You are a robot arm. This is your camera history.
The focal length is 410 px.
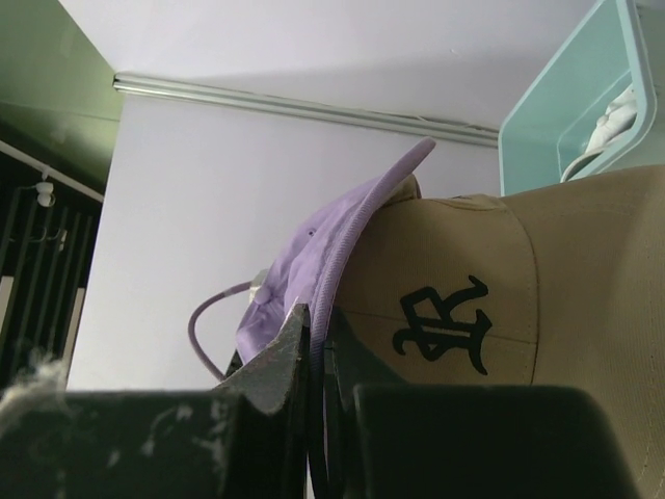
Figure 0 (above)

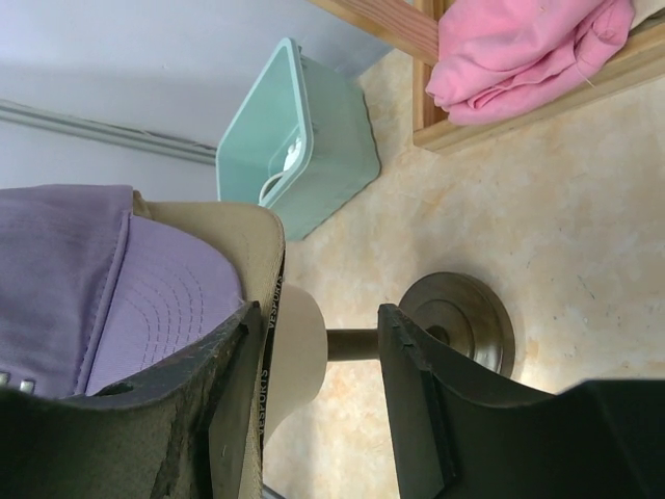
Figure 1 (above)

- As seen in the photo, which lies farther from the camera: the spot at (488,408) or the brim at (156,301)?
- The brim at (156,301) is further.
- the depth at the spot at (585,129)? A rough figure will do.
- It's roughly 0.36 metres from the lens.
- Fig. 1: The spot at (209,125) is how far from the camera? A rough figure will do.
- Roughly 0.90 metres.
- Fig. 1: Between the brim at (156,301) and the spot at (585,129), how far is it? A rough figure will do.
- Best guess: 0.38 metres.
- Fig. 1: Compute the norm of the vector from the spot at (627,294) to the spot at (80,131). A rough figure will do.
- Estimated: 0.96 metres.
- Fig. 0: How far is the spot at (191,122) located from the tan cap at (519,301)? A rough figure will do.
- It's about 0.91 metres.
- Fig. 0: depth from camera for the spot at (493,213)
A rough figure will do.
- Close to 0.22 metres.
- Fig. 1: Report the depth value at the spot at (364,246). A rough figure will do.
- Roughly 0.60 metres.
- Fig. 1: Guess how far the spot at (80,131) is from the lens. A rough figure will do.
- 0.84 metres.
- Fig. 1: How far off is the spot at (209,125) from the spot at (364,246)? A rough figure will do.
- The distance is about 0.52 metres.
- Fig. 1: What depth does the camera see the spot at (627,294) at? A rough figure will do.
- Somewhere near 0.33 metres.
